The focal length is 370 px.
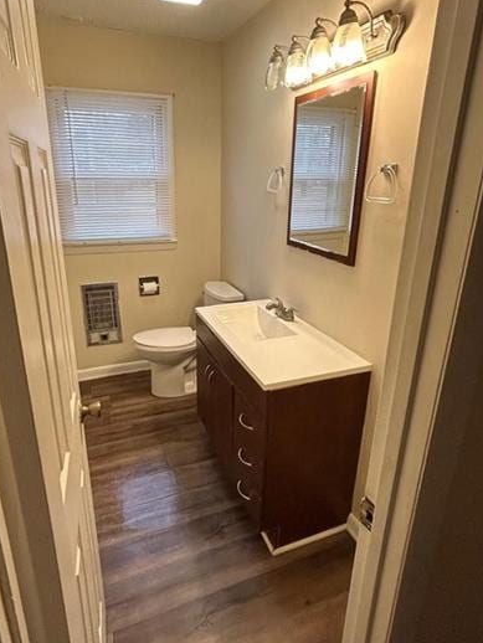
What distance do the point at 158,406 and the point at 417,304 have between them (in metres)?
2.36

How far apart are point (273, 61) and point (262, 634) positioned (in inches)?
95.9

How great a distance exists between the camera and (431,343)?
593mm

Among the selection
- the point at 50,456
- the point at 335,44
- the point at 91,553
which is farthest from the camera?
the point at 335,44

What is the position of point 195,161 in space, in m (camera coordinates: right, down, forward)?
(-0.36, -1.23, 2.79)

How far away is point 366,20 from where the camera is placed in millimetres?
1344

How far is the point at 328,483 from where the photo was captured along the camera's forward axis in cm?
170

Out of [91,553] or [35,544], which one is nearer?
[35,544]

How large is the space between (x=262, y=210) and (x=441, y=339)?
1870 mm

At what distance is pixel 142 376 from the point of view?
3087mm

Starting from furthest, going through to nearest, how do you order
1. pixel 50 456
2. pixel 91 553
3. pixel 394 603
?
pixel 91 553 → pixel 394 603 → pixel 50 456

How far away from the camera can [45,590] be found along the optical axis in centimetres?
63

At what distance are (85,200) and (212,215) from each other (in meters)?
0.97

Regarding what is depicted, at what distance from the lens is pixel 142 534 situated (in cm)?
175

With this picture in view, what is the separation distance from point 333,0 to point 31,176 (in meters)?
1.56

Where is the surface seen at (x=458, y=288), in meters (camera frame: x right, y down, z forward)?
(0.31, -0.05, 0.54)

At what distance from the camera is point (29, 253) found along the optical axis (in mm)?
602

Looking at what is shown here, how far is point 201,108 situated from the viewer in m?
2.66

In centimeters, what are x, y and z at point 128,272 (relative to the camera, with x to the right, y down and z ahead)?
(-89, -39, 288)

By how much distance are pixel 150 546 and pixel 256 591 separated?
1.61 feet

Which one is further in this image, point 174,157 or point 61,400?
point 174,157

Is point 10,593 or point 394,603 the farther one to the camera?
point 394,603

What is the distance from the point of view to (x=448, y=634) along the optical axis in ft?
2.95
